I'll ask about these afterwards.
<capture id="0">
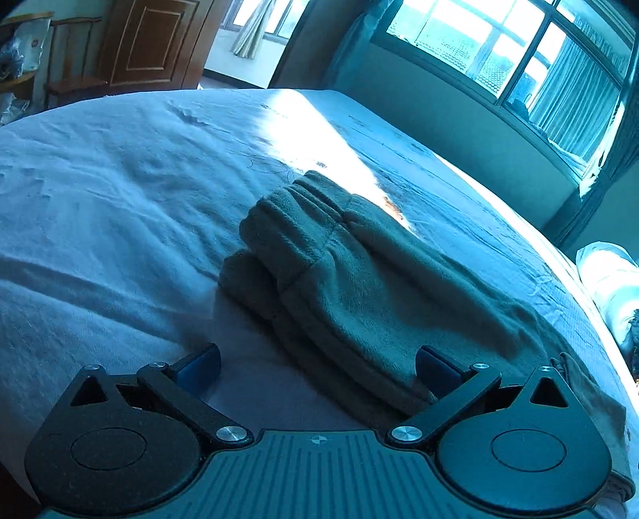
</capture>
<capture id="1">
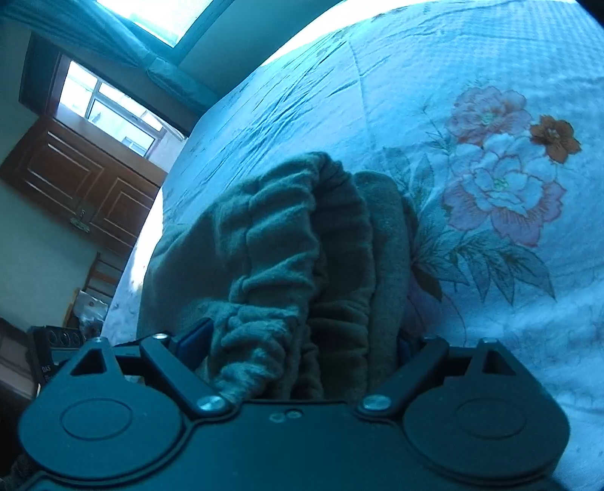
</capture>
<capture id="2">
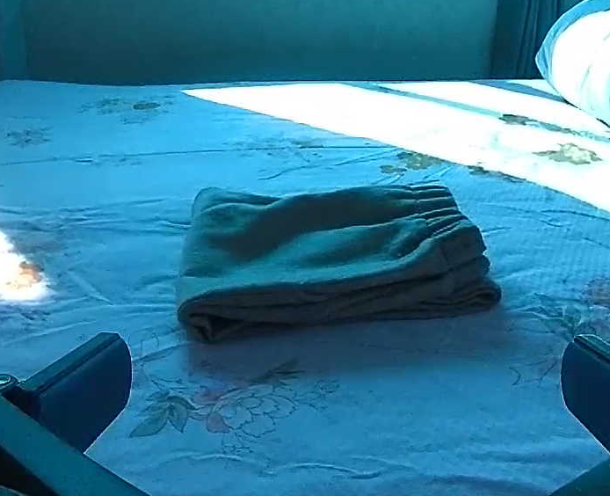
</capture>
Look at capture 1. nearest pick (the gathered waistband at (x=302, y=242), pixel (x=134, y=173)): the gathered waistband at (x=302, y=242)
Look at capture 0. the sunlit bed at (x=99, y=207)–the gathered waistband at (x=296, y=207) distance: 0.14 metres
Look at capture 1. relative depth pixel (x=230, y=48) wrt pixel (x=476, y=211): 1.18 metres
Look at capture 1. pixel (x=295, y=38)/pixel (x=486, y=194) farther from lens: pixel (x=295, y=38)
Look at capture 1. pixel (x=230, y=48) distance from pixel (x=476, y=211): 1.76 metres
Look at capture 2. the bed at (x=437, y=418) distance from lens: 0.46 metres
